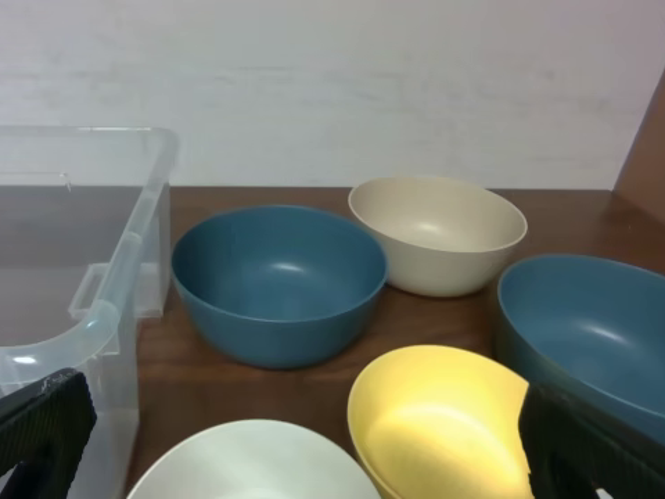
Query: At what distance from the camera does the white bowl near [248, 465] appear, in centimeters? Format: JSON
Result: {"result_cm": 23.4}
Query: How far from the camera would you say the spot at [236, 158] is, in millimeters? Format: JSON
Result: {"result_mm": 575}
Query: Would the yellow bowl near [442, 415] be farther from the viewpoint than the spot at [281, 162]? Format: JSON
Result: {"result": false}
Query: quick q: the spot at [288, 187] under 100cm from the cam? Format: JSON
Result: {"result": true}
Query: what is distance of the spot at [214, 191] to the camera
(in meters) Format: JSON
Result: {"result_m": 0.584}
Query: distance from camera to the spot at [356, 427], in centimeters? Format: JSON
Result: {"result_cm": 26.4}
